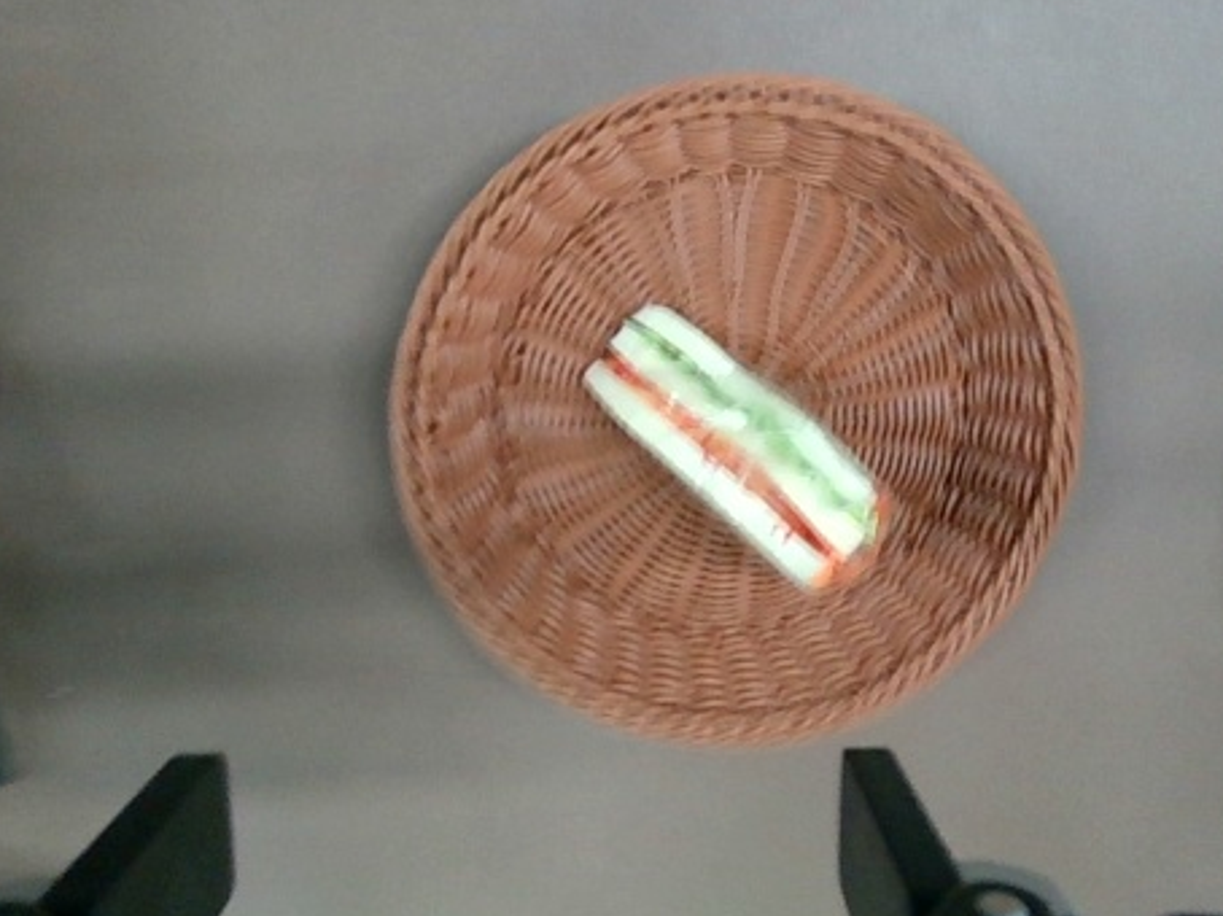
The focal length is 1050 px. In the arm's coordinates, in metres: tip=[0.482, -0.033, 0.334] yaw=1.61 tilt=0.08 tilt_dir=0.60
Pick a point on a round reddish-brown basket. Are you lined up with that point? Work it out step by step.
Round reddish-brown basket: at (817, 227)
Where the gripper would land: (606, 386)
Offset right in the image ≈ 0.095 m
Offset up in the image ≈ 0.063 m
Image right, in the arm's axes = (cos(yaw), sin(yaw)) = (cos(1.61), sin(1.61)) = (-0.039, 0.999)
Image up, in the arm's axes = (-sin(yaw), cos(yaw)) = (-0.999, -0.039)
Move = offset right * image right + offset up * image up = 0.095 * (-0.039, 0.999) + 0.063 * (-0.999, -0.039) = (-0.067, 0.092) m
Goal = tip + move = (0.482, -0.033) + (-0.067, 0.092) = (0.415, 0.059) m
Distance to move = sqrt((-0.067)^2 + 0.092^2) = 0.114 m
Lined up (within 0.02 m)? 0.114 >= 0.02, so no
